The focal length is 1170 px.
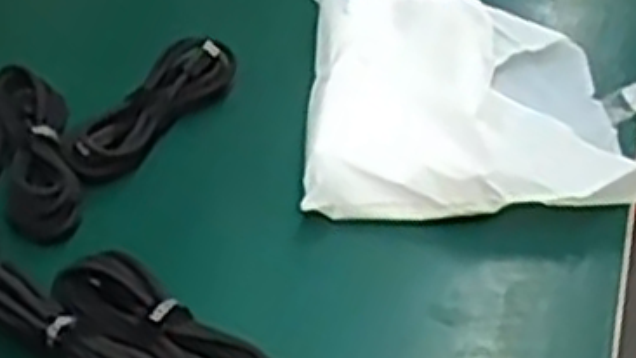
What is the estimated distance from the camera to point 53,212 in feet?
1.766

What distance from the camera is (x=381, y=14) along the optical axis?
655 mm

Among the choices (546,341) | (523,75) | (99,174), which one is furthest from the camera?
(523,75)

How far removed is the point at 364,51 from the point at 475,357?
0.630 feet

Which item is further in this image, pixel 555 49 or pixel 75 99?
pixel 75 99

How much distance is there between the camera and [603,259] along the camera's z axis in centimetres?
54.9

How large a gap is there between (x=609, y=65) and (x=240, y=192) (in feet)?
0.801

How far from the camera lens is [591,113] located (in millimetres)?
632

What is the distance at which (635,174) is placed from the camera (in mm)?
566

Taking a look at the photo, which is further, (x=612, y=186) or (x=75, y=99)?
(x=75, y=99)

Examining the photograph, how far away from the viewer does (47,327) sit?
18.55 inches

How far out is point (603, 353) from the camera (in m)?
0.499

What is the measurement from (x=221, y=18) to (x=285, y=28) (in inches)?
1.86

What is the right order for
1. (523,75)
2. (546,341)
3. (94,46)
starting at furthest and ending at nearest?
1. (94,46)
2. (523,75)
3. (546,341)

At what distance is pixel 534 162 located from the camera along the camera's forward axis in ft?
1.873

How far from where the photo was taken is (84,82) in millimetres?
788

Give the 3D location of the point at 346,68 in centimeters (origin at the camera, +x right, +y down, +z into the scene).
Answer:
(1.5, -5.8, 61.0)

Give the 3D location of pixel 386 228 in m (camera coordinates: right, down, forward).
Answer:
(0.033, 0.023, 0.553)

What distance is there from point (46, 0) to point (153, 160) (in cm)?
23.7

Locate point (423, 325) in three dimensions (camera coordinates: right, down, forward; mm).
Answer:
(46, 64, 508)

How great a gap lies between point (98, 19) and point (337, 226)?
308mm

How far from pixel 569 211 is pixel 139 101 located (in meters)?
0.222
